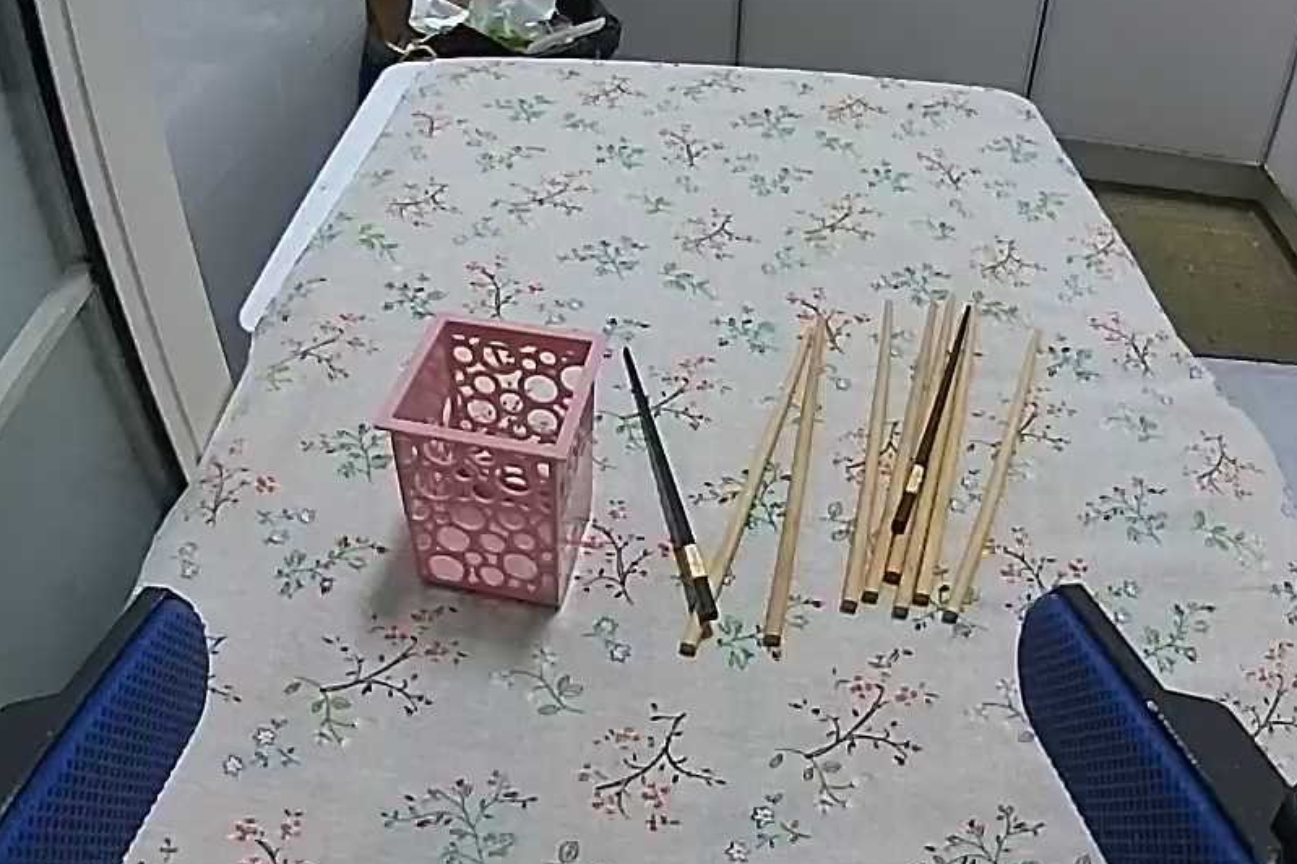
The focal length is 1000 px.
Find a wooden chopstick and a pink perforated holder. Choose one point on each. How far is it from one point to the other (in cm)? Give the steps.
Wooden chopstick: at (1010, 437), depth: about 51.4 cm
Pink perforated holder: at (505, 504), depth: about 40.0 cm
Difference across the image: about 25.9 cm
Depth difference = 51.4 - 40.0 = 11.4 cm
Straight-line distance = sqrt(difference across the image^2 + depth difference^2) = sqrt(25.9^2 + 11.4^2) = 28.3 cm
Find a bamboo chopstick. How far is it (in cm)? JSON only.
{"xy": [794, 510], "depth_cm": 47.7}
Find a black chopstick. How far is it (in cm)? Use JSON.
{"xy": [667, 489], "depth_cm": 48.9}
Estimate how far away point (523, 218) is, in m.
0.68
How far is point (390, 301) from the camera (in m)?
0.60
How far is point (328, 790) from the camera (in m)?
0.35
